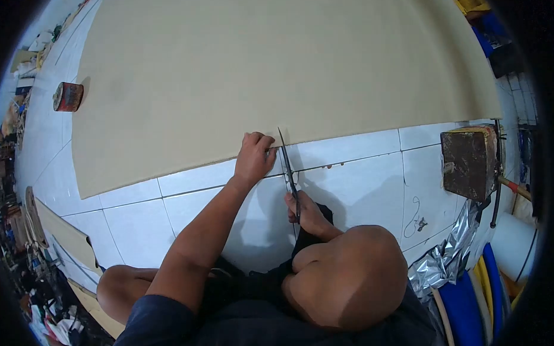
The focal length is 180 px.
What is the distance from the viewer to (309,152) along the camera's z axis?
0.49 metres

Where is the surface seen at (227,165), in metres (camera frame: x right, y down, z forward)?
(-0.146, -0.023, 0.530)

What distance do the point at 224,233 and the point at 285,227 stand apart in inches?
9.21

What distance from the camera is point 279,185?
0.51 meters

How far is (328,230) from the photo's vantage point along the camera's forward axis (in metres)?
0.39

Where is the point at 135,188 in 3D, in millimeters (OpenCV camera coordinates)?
(-487, 50, 491)

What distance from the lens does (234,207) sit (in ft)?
1.21

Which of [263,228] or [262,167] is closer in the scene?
[262,167]

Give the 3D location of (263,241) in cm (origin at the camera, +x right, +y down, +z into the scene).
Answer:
(-3.9, 20.9, 52.9)

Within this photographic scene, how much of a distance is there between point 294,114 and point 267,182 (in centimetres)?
19.5

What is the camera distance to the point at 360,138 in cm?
48.5

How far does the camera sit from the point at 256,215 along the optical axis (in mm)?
515

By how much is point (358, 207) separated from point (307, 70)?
41.8 cm

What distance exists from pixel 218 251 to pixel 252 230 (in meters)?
0.22

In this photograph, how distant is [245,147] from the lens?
420mm

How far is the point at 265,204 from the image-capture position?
510 millimetres

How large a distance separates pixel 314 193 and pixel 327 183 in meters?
0.05

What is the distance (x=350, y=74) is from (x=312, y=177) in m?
0.31

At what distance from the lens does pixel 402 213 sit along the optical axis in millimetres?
527
